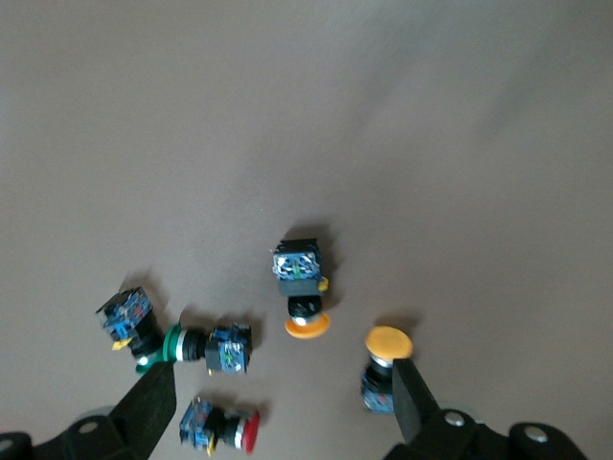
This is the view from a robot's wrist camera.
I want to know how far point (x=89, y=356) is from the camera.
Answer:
I'd say 40.2 cm.
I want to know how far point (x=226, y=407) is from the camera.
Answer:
I'd say 40.7 cm.
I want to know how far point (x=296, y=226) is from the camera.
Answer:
I'd say 31.4 cm.
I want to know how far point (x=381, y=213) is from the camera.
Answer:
I'd say 30.1 cm.
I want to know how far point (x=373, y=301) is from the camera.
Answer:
I'd say 33.3 cm.
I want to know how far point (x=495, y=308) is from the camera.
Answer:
I'd say 32.1 cm.
